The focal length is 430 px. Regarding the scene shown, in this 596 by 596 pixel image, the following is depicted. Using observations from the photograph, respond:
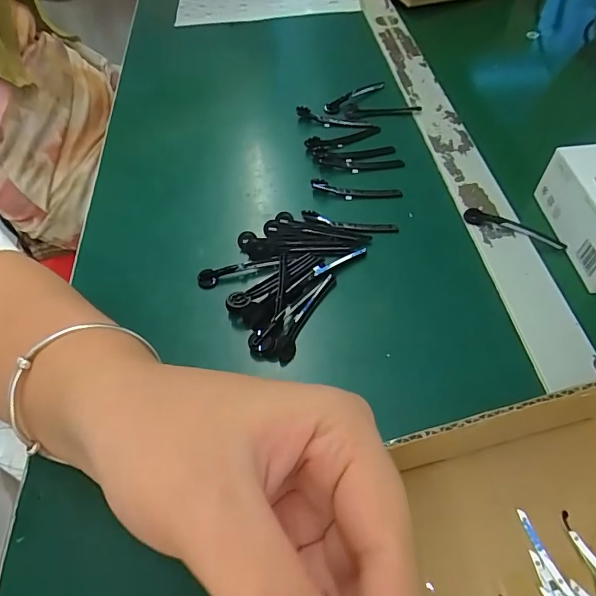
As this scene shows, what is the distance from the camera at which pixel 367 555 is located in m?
0.109

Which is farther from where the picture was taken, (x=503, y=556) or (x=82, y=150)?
(x=82, y=150)

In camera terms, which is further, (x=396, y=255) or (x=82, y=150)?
(x=82, y=150)

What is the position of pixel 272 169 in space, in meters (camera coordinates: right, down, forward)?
(-0.023, -0.114, 0.383)

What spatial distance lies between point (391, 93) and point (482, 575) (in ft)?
1.362

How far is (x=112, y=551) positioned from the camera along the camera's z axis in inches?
9.27

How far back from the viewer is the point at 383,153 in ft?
1.244

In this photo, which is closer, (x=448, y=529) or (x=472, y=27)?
(x=448, y=529)

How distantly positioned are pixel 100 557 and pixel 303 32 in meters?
0.599

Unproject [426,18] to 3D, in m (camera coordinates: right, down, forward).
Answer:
(0.167, -0.363, 0.563)

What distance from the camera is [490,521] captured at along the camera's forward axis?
0.685 feet

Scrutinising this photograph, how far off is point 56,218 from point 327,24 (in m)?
0.478

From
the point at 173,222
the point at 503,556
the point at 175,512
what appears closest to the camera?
the point at 175,512

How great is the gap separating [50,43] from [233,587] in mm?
796

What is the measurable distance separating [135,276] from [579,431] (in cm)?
31.0

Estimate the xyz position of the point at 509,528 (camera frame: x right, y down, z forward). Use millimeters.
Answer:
(101, 110, 207)

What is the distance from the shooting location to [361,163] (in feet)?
1.226

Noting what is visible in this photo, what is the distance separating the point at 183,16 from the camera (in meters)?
0.557

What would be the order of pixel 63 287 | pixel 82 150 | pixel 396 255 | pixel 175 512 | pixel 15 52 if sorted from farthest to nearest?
pixel 82 150 > pixel 15 52 > pixel 396 255 > pixel 63 287 > pixel 175 512

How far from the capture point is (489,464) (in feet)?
0.731

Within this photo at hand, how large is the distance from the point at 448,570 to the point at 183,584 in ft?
0.466

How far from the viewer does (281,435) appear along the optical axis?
12.3cm

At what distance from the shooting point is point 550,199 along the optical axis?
0.336m
